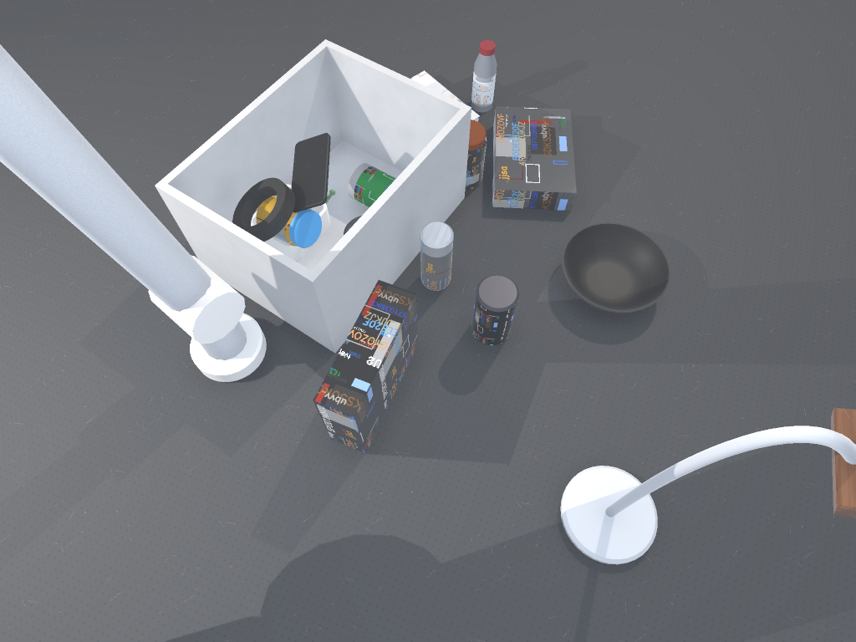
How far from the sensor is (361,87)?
1.06 meters

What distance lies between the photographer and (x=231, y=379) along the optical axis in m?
0.96

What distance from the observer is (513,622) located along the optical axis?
800mm

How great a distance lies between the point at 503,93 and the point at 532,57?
0.14m

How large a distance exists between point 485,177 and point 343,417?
1.993 ft

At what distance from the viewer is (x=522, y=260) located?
1.08 meters

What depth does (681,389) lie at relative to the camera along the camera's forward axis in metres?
0.96

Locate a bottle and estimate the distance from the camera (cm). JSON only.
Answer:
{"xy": [484, 78], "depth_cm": 118.7}

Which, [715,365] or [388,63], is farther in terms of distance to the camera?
[388,63]

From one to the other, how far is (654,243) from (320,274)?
1.940 feet

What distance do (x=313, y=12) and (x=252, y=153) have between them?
617mm

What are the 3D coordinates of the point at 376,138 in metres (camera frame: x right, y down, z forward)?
(-0.099, -0.351, 1.148)

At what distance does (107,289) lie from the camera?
3.451 ft

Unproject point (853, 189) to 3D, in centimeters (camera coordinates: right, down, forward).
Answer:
(82.8, -25.6, 116.1)

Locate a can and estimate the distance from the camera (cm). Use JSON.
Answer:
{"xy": [436, 255], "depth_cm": 95.2}

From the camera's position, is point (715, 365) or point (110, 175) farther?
point (715, 365)

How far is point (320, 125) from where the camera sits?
3.713 feet

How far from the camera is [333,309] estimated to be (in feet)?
2.96

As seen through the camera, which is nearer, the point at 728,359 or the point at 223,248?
the point at 223,248
